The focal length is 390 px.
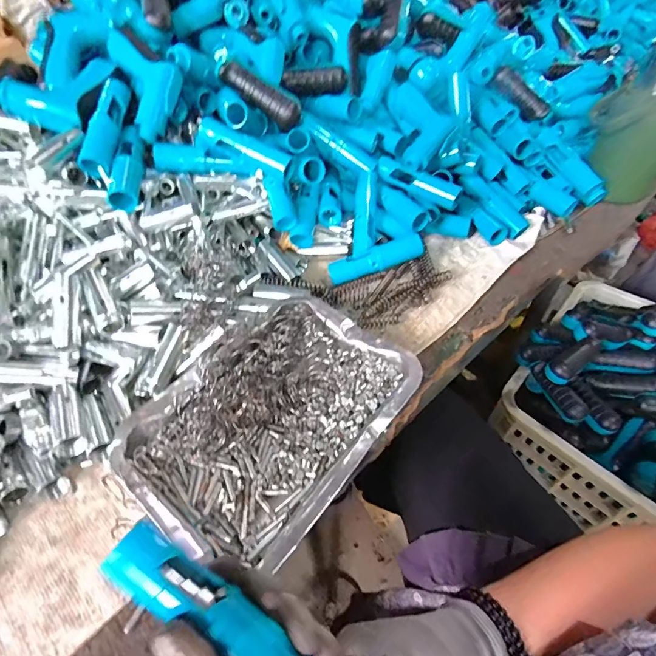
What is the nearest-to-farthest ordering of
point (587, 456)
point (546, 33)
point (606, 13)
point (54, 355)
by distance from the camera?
1. point (54, 355)
2. point (587, 456)
3. point (546, 33)
4. point (606, 13)

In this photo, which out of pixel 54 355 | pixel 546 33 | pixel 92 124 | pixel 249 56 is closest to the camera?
pixel 54 355

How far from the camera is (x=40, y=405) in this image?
0.36m

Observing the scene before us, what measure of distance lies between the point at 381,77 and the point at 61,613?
0.70 metres

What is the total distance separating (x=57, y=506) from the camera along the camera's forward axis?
329 millimetres

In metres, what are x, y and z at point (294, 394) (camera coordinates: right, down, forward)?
(-0.033, 0.066, 0.383)

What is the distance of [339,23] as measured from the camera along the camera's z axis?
1.840 ft

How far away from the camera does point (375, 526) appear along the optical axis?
0.83 m

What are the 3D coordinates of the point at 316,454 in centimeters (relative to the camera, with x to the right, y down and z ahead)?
(-1.1, 11.2, 34.4)

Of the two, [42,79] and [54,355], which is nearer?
[54,355]

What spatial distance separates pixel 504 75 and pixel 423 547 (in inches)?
26.67

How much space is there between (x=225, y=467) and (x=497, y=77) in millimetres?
672

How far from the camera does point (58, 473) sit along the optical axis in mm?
337

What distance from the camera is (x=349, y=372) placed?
39.6 cm

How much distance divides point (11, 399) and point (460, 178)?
1.934 feet

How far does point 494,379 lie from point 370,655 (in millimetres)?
768

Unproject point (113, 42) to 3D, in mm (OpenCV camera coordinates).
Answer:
(-255, -340, 462)

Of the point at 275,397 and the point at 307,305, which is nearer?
the point at 275,397

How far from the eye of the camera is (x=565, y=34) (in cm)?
90.4

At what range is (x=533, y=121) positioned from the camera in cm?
61.7

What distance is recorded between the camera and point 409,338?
1.446 ft

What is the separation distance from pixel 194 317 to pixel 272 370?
9.8cm

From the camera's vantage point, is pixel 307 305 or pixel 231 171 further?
pixel 231 171
